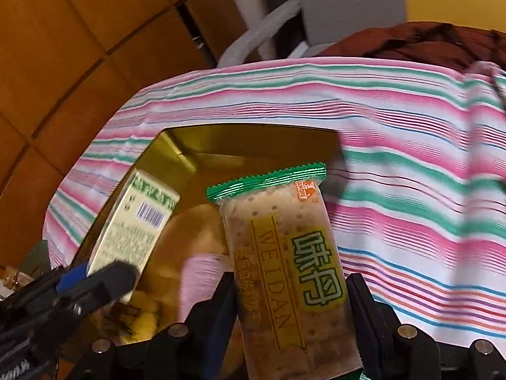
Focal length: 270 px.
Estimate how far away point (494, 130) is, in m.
0.221
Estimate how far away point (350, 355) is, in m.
0.088
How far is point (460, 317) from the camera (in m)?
0.153
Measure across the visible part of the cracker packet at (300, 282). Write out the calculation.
True size: about 4.3 cm
Endpoints: (238, 295), (342, 275)
Size in pixels = sqrt((342 - 238)^2 + (295 - 275)^2) = 106 px
